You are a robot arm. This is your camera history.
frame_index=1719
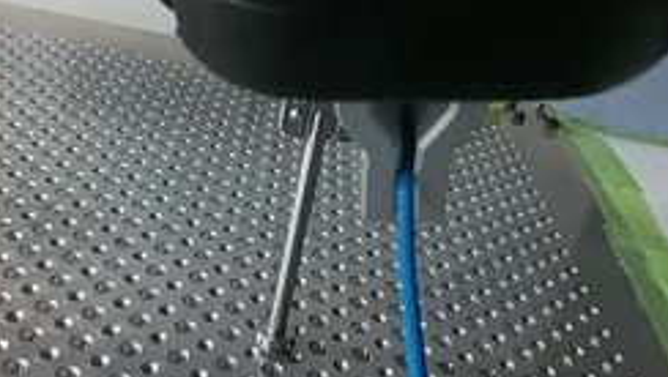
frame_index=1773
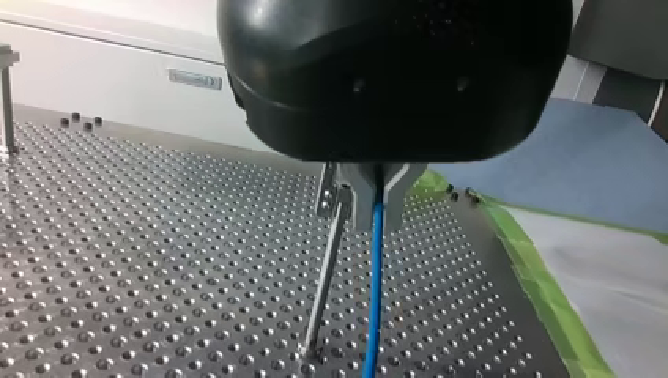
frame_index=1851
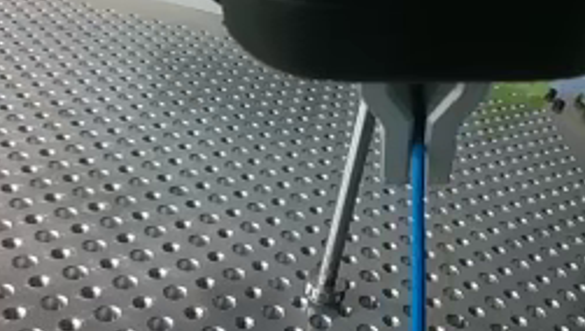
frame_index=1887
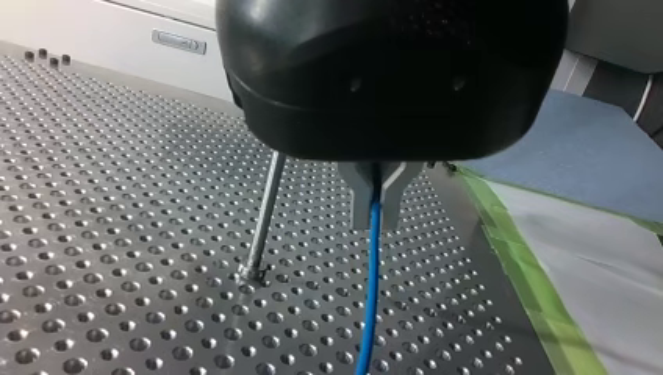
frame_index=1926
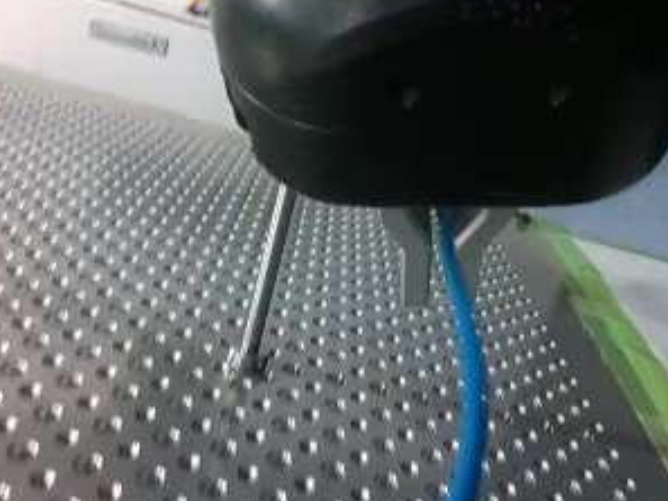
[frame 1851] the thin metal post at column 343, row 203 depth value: 28.7 centimeters.
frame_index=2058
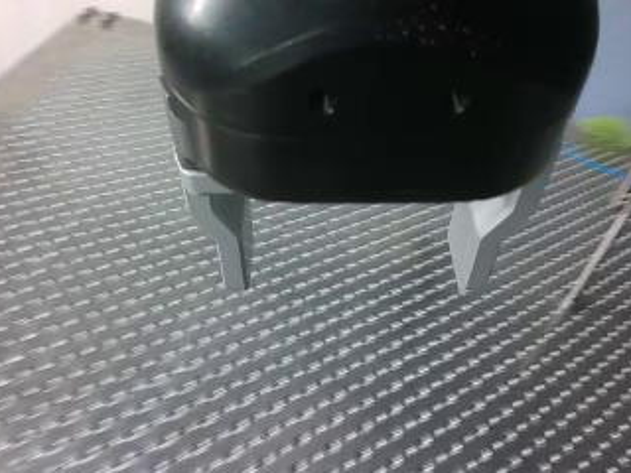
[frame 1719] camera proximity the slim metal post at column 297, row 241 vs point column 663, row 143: The slim metal post at column 297, row 241.
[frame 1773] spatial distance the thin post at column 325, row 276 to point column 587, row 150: 82.2 centimeters.
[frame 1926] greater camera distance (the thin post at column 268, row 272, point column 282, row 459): The thin post at column 268, row 272.
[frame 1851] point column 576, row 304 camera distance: 33.7 centimeters.
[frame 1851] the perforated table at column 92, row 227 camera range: 32.5 centimeters.
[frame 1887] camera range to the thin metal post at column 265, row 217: 28.3 centimeters.
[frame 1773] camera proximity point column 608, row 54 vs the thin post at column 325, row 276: The thin post at column 325, row 276.
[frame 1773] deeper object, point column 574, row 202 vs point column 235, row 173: Point column 574, row 202.
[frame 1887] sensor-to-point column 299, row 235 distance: 36.1 centimeters.
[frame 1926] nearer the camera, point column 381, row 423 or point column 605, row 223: Point column 381, row 423.
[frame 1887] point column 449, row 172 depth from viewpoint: 62.8 centimeters.
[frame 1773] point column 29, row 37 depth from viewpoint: 104.2 centimeters.
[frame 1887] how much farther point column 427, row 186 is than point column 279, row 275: 24.5 centimeters.
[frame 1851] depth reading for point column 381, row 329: 29.4 centimeters.
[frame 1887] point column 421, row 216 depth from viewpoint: 46.5 centimeters.
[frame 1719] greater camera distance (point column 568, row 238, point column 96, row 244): Point column 568, row 238.
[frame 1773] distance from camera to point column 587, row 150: 94.3 centimeters.
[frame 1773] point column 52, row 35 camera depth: 104.3 centimeters.
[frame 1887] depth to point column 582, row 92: 131.5 centimeters.
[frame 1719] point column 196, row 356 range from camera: 35.3 centimeters.
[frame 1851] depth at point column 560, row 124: 57.7 centimeters.
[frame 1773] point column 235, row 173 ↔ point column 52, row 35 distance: 75.4 centimeters.
